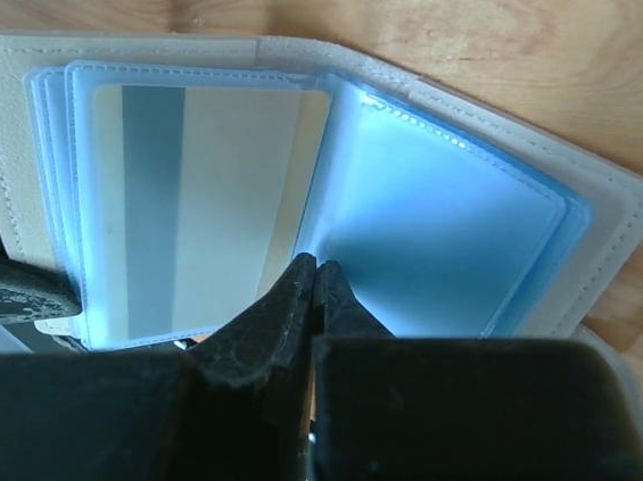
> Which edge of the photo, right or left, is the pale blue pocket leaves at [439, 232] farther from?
Left
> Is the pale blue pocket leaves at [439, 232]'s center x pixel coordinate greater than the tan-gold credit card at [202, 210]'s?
Yes
